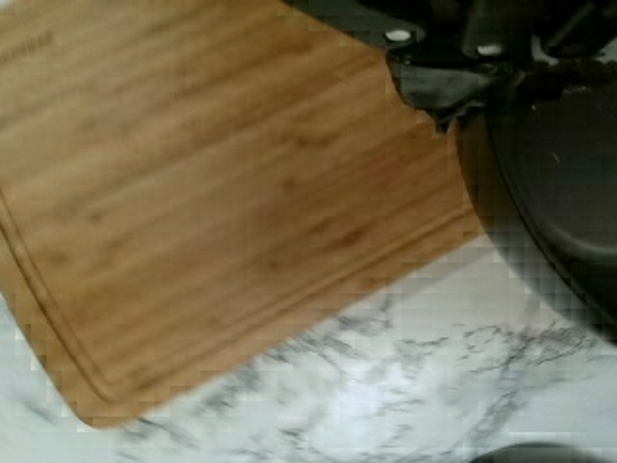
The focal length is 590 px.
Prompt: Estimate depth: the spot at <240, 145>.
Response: Roughly 39.3 centimeters.

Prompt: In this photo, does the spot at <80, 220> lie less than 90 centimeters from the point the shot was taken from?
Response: Yes.

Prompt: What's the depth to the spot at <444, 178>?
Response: Roughly 38.0 centimeters.

